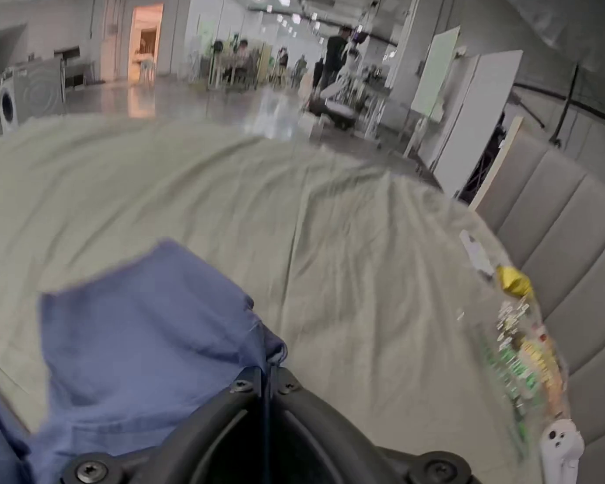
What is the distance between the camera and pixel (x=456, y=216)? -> 0.657 metres.
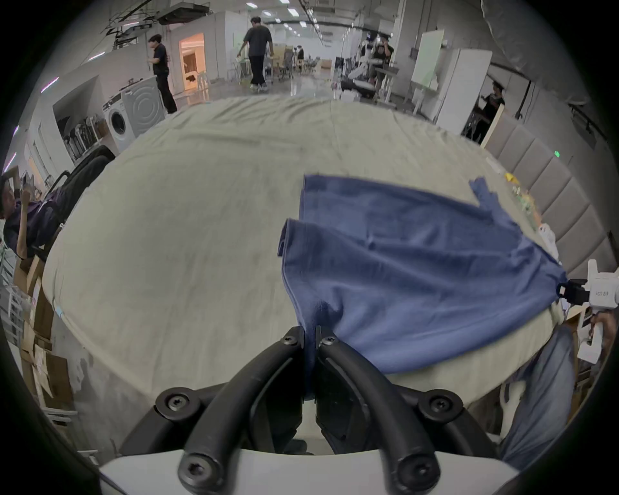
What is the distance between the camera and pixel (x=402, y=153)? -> 0.429 metres.
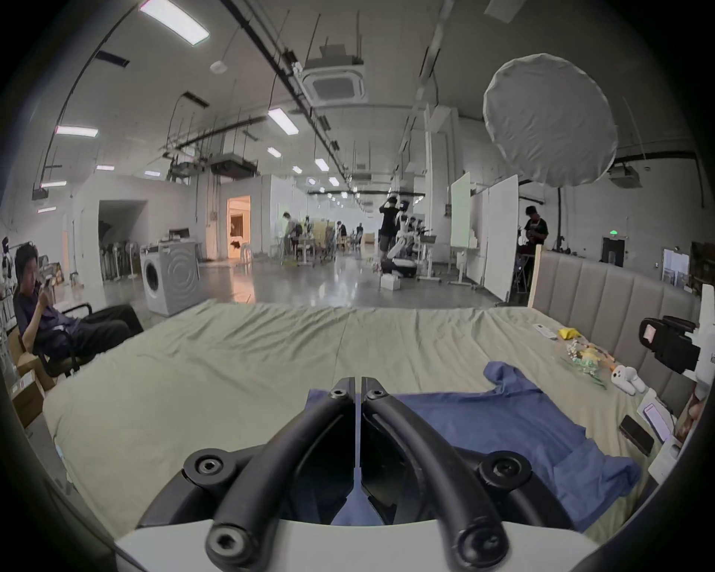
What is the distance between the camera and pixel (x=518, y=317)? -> 0.888 metres.
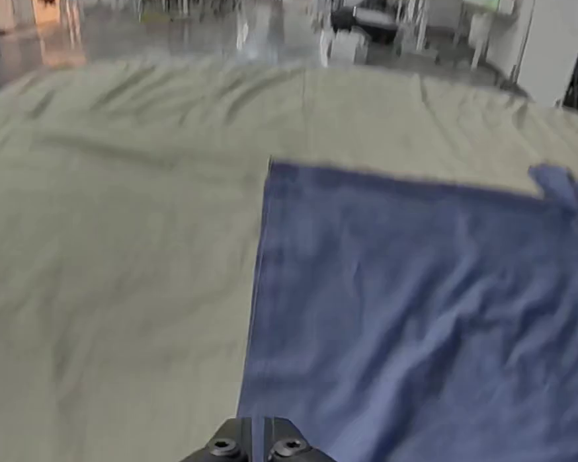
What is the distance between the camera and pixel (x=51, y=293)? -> 0.308 metres.
